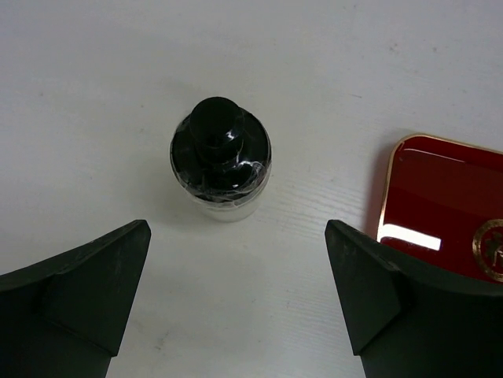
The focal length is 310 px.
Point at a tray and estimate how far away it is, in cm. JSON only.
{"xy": [448, 205], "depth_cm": 27.6}
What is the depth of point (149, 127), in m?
0.286
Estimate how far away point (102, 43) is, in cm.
30.1
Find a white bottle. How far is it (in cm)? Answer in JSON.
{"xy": [222, 161], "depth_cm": 15.8}
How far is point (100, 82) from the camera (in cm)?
29.4
